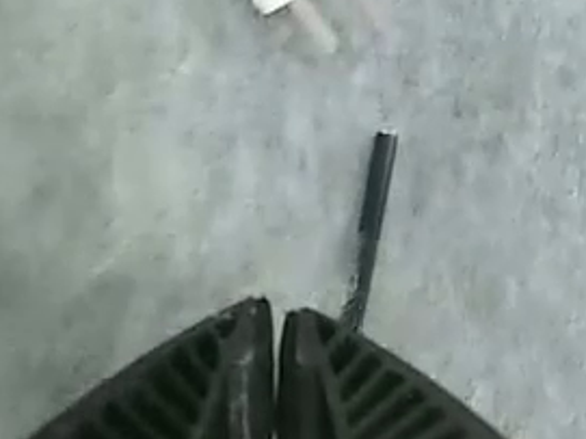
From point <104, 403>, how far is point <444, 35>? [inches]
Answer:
6.5
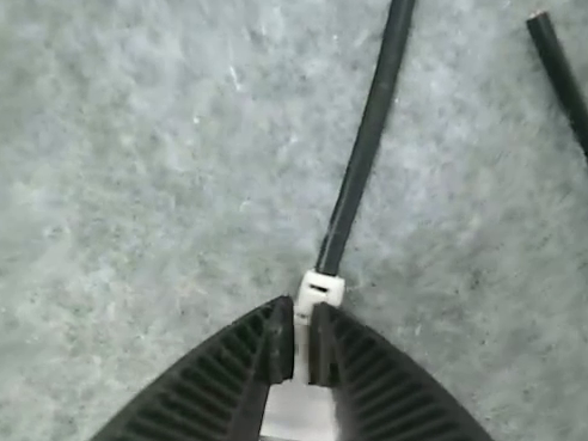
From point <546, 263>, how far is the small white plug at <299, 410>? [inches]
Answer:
2.9
